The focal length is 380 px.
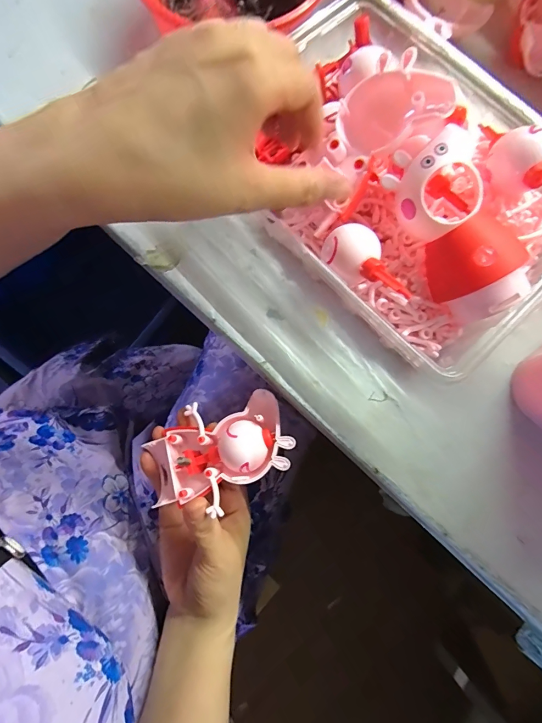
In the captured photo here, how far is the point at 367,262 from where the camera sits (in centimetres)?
21.0

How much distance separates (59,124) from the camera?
162 mm

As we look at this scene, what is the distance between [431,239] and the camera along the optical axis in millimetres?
214

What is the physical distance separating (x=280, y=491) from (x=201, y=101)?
29.1 centimetres

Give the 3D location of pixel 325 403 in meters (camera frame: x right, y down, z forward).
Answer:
(0.035, 0.026, 0.239)

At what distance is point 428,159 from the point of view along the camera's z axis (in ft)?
0.65

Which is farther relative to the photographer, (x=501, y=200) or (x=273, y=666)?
(x=273, y=666)

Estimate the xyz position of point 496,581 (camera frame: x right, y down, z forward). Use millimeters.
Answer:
(132, 129, 220)

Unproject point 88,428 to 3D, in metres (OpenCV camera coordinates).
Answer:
(-0.187, 0.068, 0.385)

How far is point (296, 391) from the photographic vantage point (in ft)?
0.79

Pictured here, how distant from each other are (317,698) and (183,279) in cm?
94.3

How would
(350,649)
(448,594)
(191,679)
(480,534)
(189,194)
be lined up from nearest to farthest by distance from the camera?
(189,194) < (480,534) < (191,679) < (448,594) < (350,649)

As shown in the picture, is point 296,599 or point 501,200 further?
point 296,599

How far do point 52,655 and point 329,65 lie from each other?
0.40 m

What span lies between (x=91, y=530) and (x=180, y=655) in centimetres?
11.4

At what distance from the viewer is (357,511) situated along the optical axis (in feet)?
2.98

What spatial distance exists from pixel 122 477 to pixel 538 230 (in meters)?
0.38

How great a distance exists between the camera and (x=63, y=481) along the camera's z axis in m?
0.32

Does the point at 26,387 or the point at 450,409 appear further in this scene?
the point at 26,387

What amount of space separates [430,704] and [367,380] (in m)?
0.86

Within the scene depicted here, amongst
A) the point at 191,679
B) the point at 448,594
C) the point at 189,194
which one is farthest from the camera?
the point at 448,594

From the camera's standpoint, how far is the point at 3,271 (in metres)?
0.24

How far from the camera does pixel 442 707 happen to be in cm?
72.1
